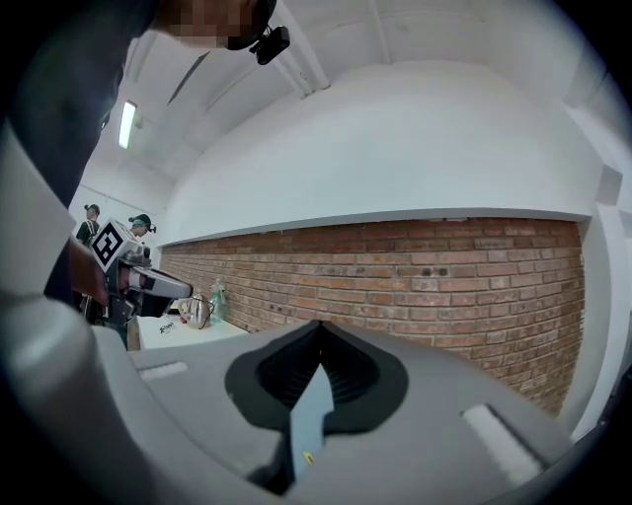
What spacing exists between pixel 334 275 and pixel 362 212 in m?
0.32

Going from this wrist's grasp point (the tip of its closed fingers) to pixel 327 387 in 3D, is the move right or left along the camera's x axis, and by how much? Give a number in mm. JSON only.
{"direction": "right", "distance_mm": 33}

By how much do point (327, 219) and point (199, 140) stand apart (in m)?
2.76

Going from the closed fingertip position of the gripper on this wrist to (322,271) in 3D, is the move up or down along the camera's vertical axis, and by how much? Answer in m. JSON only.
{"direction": "down", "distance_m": 0.055}

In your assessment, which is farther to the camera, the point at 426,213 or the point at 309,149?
the point at 309,149

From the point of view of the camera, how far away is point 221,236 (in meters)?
1.06

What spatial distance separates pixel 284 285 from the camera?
2.666 feet

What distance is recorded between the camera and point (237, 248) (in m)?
1.07

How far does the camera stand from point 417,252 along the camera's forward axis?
0.58m

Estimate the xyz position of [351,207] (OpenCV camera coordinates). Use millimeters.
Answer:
(127, -174, 597)

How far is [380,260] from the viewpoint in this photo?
2.085 feet

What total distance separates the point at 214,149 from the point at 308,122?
182.4 centimetres

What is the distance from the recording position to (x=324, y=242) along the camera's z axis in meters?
0.77

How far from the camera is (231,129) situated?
162.6 cm

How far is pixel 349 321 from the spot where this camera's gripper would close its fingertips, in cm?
60.3

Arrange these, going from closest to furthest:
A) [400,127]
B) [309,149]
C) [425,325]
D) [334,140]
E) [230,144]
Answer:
[425,325], [400,127], [334,140], [309,149], [230,144]

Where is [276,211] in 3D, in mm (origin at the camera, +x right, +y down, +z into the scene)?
(-230, -206, 775)

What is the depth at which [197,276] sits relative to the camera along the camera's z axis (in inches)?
51.10

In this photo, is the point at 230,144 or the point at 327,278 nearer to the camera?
the point at 327,278

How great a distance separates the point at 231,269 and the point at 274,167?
2.648ft

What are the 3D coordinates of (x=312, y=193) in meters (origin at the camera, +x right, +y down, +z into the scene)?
(-0.036, -0.272, 0.700)

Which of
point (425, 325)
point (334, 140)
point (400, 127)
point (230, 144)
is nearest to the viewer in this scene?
point (425, 325)

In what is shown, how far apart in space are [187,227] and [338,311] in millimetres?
1890

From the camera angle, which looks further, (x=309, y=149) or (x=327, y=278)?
(x=309, y=149)

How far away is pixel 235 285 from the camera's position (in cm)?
99.3

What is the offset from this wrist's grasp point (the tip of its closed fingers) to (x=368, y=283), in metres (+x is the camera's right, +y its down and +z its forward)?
(0.221, 0.095, 0.528)

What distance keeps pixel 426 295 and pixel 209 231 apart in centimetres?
150.7
